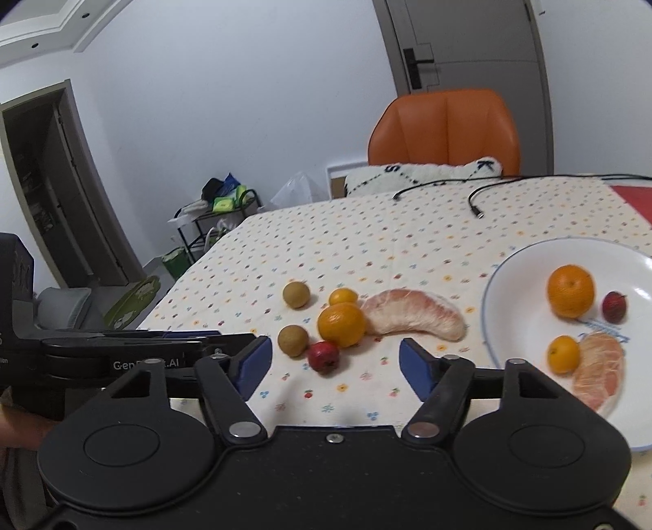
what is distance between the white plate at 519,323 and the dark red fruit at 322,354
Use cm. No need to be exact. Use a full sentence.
Between the white plate at 519,323 and the dark red fruit at 322,354, the distance is 15 centimeters.
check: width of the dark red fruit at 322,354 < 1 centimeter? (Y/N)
N
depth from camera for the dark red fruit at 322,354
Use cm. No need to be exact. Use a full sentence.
From the lens, the dark red fruit at 322,354 is about 22 centimeters away.
